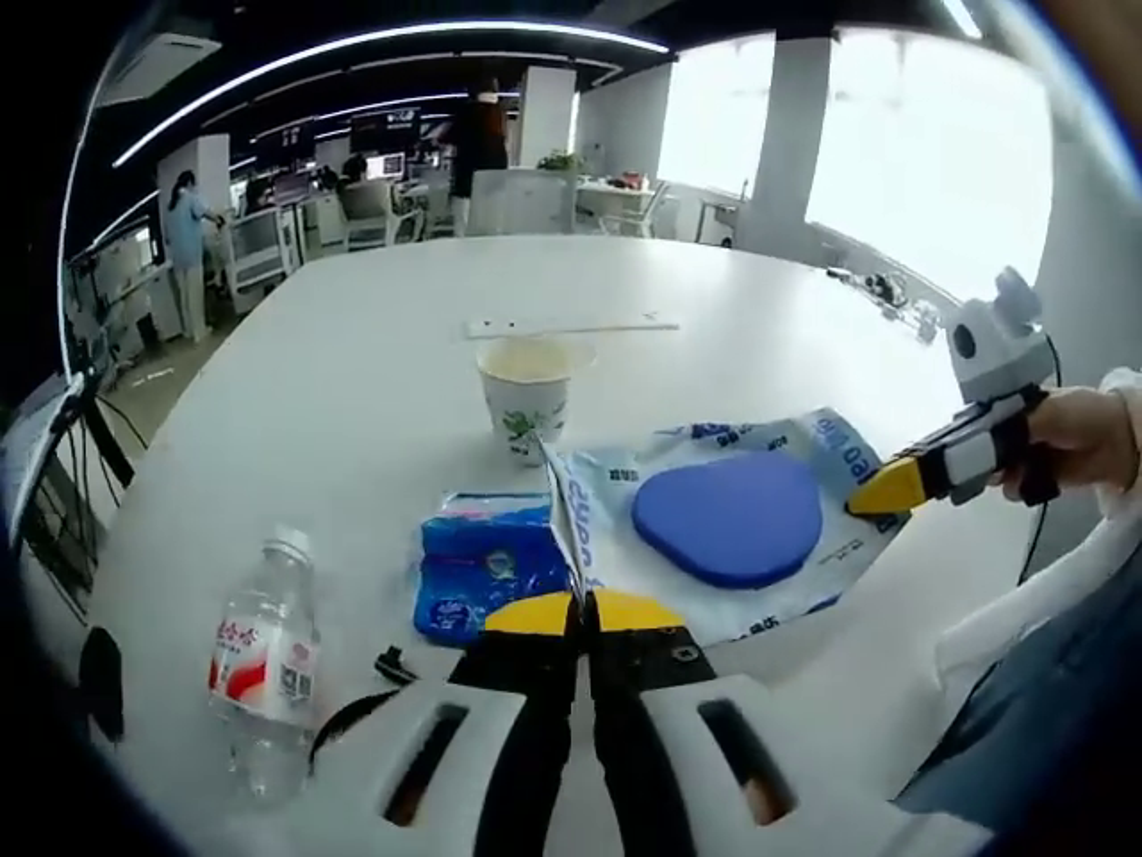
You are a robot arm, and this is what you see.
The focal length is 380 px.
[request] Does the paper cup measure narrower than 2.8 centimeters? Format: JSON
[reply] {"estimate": false}
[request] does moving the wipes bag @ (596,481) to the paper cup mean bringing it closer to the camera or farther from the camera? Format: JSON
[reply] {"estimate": "farther"}
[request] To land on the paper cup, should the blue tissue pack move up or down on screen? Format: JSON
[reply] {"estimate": "up"}
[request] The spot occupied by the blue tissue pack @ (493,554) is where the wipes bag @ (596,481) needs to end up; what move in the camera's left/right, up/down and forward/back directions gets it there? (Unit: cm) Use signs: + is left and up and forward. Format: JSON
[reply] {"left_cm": 6, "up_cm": -5, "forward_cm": 4}
